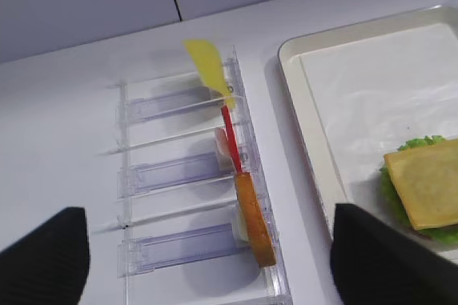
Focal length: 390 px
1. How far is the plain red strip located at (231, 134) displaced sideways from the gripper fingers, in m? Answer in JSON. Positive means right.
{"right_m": 0.029}
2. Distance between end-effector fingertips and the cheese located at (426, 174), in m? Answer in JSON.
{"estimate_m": 0.352}
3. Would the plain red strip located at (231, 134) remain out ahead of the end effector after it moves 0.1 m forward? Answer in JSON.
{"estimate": true}
